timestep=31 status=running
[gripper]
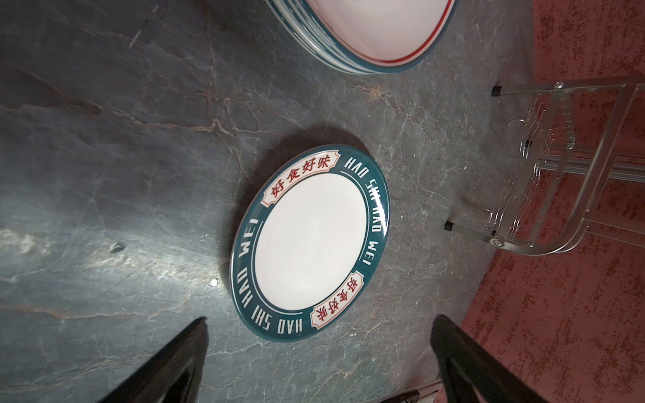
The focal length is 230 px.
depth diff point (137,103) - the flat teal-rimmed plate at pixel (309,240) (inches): -4
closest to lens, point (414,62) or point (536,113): point (414,62)
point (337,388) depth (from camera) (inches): 13
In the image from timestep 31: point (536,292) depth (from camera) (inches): 26
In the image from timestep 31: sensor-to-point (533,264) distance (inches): 27
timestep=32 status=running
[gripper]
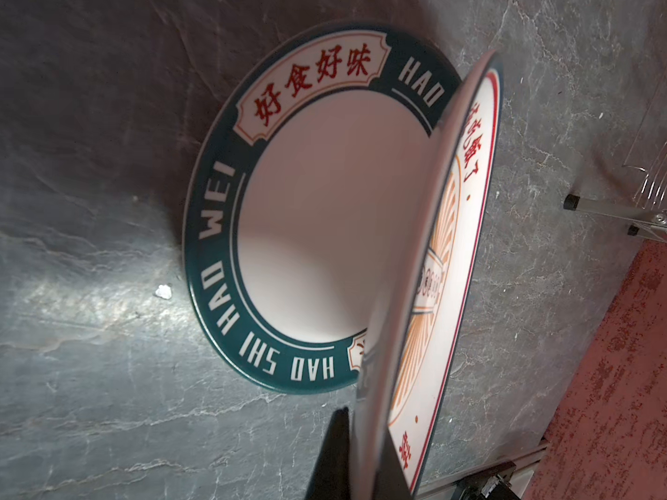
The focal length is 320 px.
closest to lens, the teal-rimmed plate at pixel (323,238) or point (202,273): point (202,273)
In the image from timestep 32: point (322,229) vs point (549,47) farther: point (549,47)
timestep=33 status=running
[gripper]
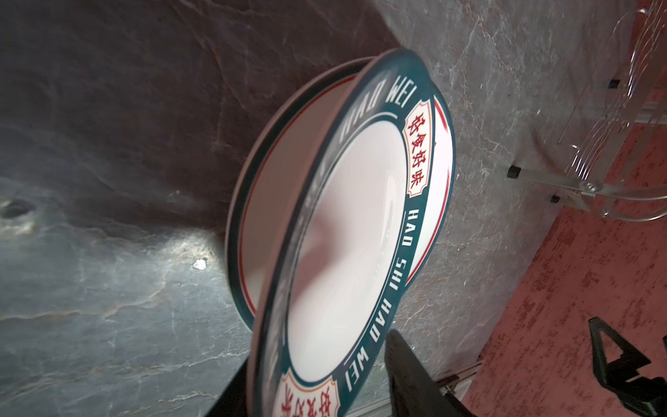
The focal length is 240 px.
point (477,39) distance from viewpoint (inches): 8
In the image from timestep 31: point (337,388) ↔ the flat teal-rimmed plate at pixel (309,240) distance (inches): 10
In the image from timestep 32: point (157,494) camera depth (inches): 7
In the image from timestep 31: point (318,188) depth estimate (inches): 8
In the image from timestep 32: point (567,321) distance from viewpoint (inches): 19
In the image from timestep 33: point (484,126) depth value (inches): 10
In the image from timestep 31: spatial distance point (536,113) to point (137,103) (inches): 32
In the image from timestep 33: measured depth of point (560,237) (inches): 26
